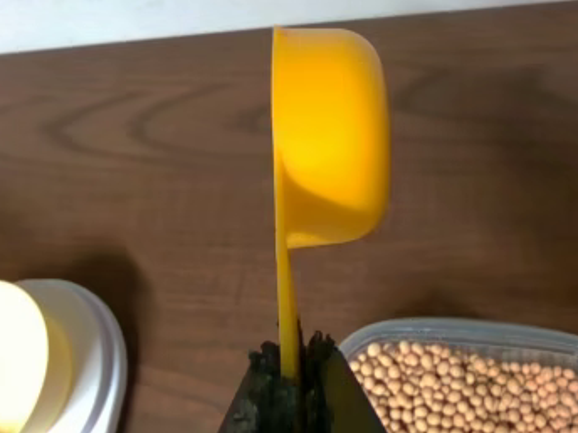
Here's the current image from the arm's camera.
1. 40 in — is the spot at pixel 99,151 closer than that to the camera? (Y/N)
Y.
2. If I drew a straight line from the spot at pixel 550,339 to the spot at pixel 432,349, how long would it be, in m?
0.059
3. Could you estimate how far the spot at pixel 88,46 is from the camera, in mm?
560
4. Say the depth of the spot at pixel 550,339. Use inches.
10.9
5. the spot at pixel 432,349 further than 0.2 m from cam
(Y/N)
Y.
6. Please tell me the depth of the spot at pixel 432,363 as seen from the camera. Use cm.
29.7
